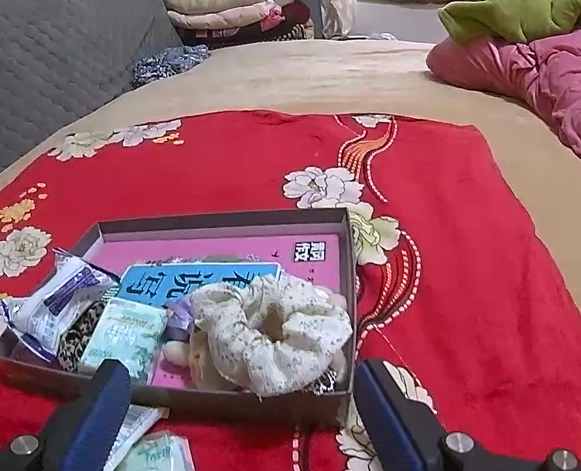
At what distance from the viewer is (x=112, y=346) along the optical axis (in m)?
0.26

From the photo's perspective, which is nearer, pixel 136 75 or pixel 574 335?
pixel 574 335

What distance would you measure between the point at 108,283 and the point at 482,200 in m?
0.43

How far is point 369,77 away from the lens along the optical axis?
1015 millimetres

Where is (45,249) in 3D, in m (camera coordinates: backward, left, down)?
(-0.434, 0.314, 0.014)

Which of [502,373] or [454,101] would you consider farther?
[454,101]

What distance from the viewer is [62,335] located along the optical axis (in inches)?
10.86

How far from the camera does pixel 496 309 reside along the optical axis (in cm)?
30.7

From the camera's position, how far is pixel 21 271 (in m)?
0.40

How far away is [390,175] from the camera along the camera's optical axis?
1.659 feet

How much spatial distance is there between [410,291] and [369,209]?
0.441 ft

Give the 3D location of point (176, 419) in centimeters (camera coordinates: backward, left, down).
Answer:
(-24.3, 7.8, 12.8)

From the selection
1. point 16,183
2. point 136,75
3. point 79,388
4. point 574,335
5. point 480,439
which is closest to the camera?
point 480,439

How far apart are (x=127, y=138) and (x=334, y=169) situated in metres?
0.42

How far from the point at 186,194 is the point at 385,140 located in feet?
1.05

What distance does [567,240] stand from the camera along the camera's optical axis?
391 millimetres

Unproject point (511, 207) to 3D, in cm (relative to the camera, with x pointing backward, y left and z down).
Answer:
(-44.0, -28.0, -4.0)

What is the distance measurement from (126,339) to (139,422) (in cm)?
6.7

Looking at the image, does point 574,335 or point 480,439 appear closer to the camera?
point 480,439

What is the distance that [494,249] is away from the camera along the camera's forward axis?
370mm

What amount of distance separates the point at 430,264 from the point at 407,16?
106.13 inches

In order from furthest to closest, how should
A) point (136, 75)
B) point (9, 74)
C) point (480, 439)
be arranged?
point (136, 75)
point (9, 74)
point (480, 439)

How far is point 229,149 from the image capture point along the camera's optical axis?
607mm
